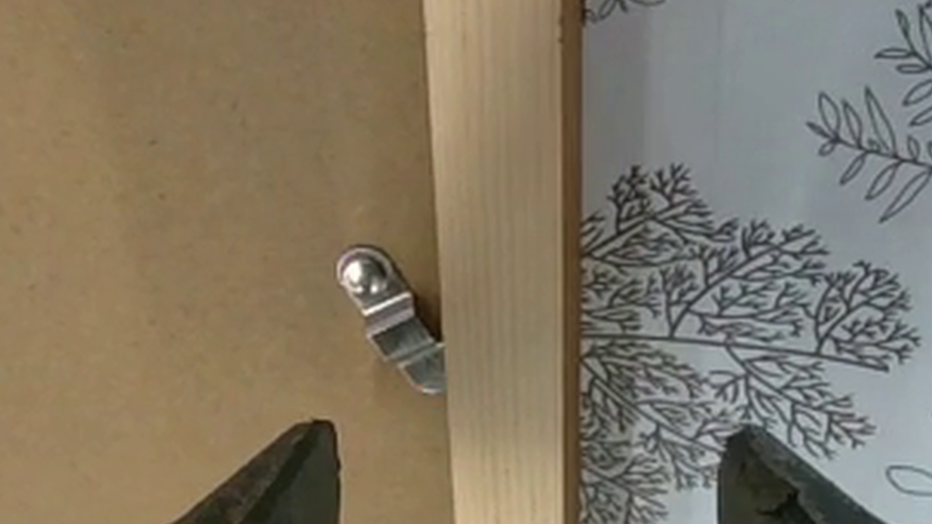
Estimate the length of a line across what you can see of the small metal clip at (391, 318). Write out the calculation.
True size ≈ 2.4 cm
Endpoints: (352, 250), (435, 393)
Size in the image = √((435 − 352)² + (393 − 250)²) = 165 px
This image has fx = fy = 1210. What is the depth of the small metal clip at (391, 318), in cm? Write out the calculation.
Distance = focal length × true size ÷ size in the image = 1210 × 2.4 ÷ 165 = 17.6 cm
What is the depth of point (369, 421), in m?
0.18
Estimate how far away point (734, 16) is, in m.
0.14
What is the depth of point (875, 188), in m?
0.15
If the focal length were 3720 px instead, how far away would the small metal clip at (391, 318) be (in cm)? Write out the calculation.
Distance = focal length × true size ÷ size in the image = 3720 × 2.4 ÷ 165 = 54.1 cm
